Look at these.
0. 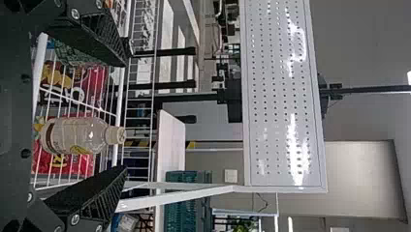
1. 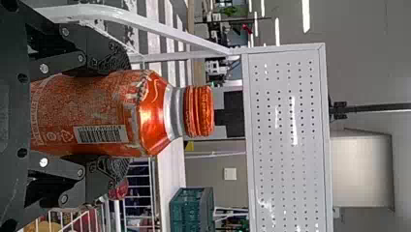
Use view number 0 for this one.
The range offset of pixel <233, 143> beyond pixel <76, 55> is 183 centimeters.
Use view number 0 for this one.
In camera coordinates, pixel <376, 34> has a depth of 248 centimeters.
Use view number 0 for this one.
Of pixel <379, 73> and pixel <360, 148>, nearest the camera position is pixel <360, 148>.
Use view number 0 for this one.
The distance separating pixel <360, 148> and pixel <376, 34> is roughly 149 centimeters.
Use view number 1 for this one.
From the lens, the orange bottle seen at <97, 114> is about 13 centimeters away.
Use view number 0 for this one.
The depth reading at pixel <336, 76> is 284 centimeters.
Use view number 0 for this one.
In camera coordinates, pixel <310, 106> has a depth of 53 centimeters.
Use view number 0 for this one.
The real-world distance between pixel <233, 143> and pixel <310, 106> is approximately 170 centimeters.
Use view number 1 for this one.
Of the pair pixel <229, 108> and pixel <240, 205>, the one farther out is pixel <240, 205>.
